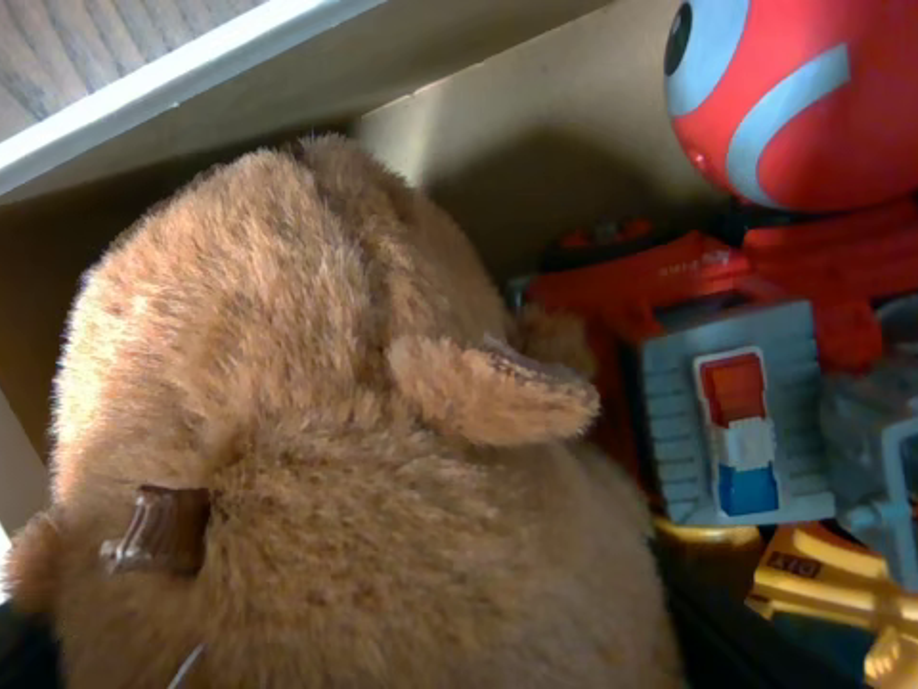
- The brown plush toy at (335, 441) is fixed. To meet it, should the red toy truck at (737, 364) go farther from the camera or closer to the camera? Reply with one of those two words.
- closer
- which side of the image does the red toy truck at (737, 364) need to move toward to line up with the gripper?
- left
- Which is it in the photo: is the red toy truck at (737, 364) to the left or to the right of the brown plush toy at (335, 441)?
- right
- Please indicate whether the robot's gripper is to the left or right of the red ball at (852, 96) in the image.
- left
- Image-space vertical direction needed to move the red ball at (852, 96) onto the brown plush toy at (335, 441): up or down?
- down
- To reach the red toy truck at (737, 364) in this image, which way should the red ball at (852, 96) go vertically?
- down
